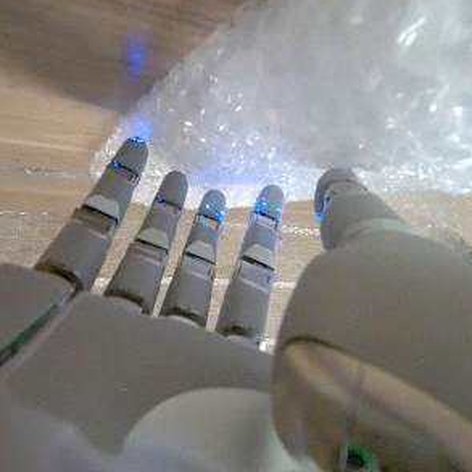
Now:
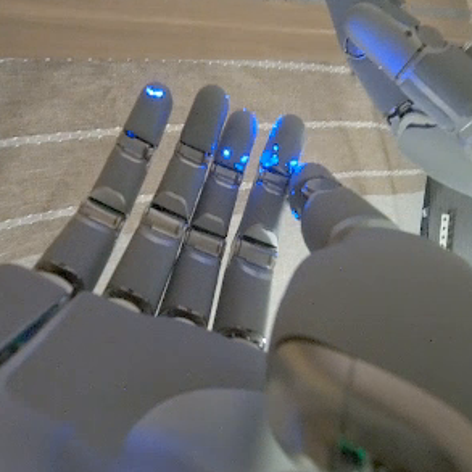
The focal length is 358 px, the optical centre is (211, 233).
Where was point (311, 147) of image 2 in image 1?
hidden
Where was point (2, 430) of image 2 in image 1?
on the gripper
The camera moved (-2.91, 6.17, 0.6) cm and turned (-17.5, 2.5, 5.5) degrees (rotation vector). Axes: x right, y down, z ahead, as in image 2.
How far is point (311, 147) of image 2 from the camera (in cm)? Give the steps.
Match in image 1: hidden, so can't triangulate
Depth by eye ≈ 80.1 cm
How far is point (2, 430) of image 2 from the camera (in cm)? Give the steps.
Match in image 1: it moves with the camera, so can't triangulate
Depth by eye ≈ 5.0 cm
